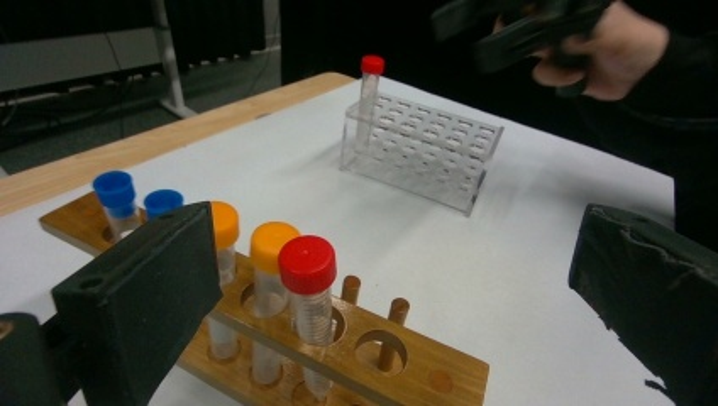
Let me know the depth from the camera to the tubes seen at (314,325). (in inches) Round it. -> I'd estimate 6 in.
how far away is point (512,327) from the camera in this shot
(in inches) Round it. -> Point (512,327) sits about 11 in away.
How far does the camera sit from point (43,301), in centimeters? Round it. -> 25 cm or so.
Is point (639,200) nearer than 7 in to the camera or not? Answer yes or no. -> No
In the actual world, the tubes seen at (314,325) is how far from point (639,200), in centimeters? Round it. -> Close to 46 cm.
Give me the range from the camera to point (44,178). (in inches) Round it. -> Maybe 15 in.
